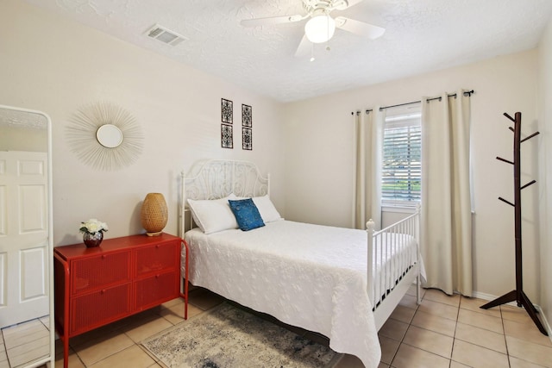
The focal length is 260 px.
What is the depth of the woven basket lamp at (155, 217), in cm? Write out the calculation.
Edge pixels: (153, 192), (153, 236)
True size ≈ 39.7 cm
Size in pixels = 236 - 192 = 44 px
Depth = focal length * true size / size in pixels = 260 * 39.7 / 44 = 234.6 cm
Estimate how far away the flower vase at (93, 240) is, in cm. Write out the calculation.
Edge pixels: (82, 237), (103, 237)
True size ≈ 15.8 cm
Size in pixels = 103 - 82 = 21 px
Depth = focal length * true size / size in pixels = 260 * 15.8 / 21 = 195.6 cm
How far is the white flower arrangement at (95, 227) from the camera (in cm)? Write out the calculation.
Edge pixels: (79, 228), (108, 228)
True size ≈ 22.4 cm
Size in pixels = 108 - 79 = 29 px
Depth = focal length * true size / size in pixels = 260 * 22.4 / 29 = 200.8 cm
